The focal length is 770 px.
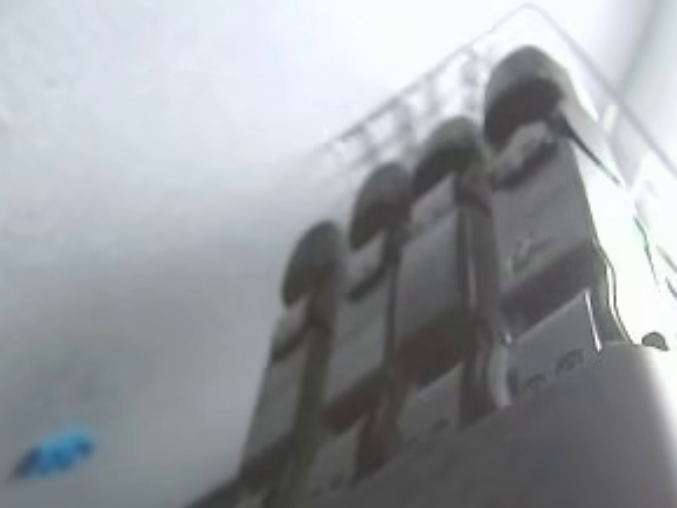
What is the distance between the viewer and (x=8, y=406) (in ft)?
1.40

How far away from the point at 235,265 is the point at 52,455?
0.21m

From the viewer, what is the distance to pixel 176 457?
69.4 cm

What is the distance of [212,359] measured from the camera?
0.54 metres

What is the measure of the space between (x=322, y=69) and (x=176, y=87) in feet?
0.23

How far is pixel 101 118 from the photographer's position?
29.0 cm

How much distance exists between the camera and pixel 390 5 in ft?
1.11

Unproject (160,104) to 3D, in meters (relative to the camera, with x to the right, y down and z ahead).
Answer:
(-0.068, -0.056, 0.303)

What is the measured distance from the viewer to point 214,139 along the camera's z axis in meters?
0.34

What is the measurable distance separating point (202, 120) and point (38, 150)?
0.07m

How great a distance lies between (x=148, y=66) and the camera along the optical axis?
0.28 m

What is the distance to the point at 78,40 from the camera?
25.7 centimetres

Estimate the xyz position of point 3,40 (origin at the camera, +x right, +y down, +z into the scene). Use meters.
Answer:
(-0.100, -0.063, 0.239)

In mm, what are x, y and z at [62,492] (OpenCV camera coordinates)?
(-220, 189, 588)

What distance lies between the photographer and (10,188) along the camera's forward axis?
0.954 ft
